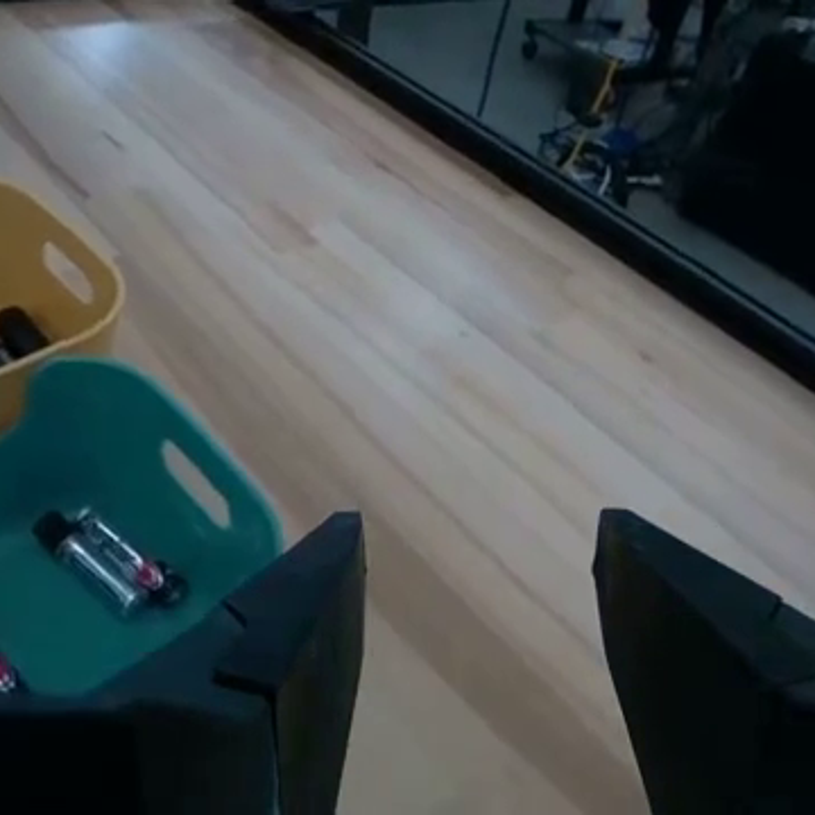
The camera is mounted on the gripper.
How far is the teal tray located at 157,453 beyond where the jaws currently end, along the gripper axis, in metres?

about 0.106 m

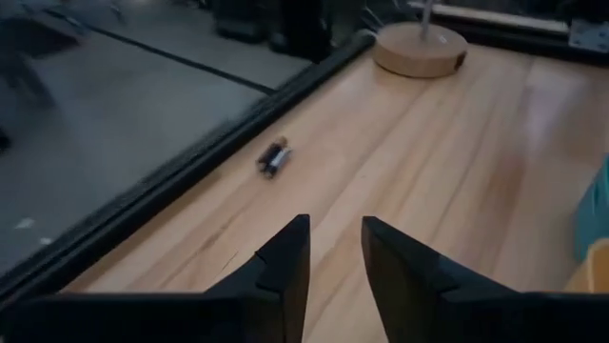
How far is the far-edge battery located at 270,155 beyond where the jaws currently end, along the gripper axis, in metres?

about 0.223 m

